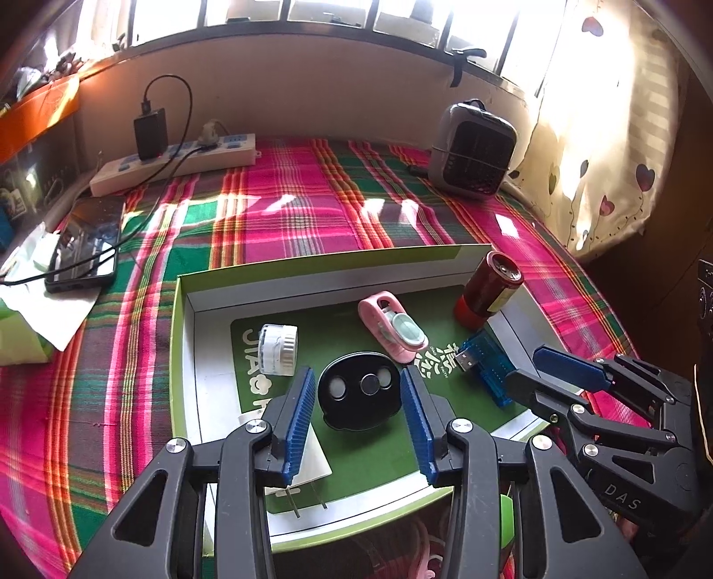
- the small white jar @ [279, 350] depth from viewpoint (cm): 13.2
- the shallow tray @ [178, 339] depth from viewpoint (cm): 12.2
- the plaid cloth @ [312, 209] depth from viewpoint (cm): 25.8
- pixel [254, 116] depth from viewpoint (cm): 35.9
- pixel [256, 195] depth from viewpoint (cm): 26.3
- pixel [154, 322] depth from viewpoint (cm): 15.0
